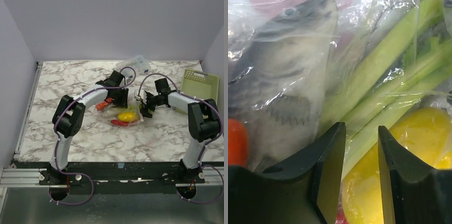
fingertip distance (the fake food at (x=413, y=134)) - 5 centimetres
